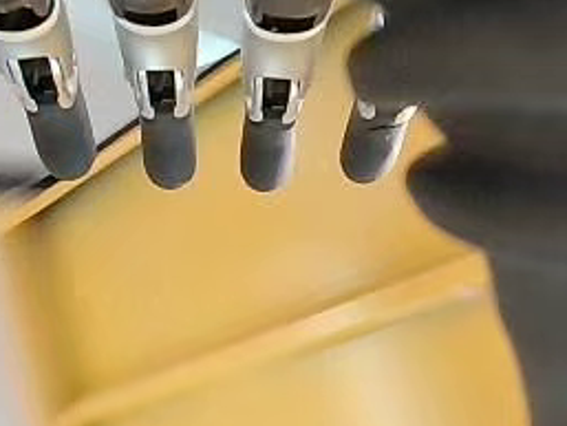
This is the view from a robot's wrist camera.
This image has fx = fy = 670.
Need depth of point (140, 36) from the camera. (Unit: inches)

About 5.8 in.

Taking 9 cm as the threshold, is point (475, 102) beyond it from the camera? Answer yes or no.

no

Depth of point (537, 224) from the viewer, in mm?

60 mm or so.

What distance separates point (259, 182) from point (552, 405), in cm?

Around 13.3 cm.

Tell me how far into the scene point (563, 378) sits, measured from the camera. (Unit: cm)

Looks like 6.4 cm.

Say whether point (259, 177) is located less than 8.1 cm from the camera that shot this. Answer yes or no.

no

